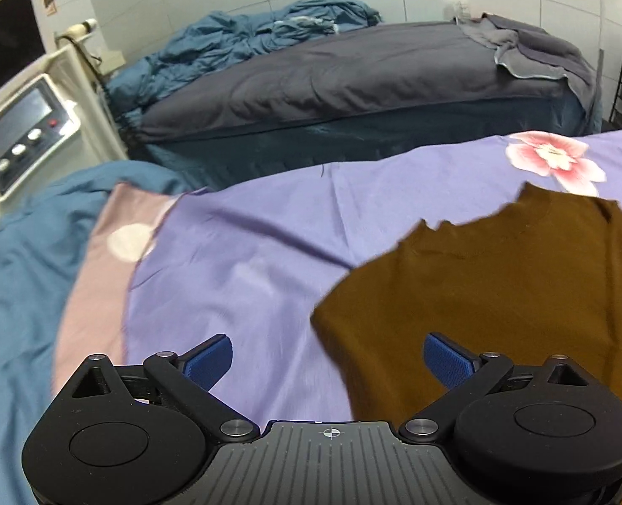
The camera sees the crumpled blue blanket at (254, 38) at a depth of 94.6 cm.
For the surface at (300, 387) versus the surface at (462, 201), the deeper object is the surface at (462, 201).
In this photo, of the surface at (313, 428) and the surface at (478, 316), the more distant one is the surface at (478, 316).
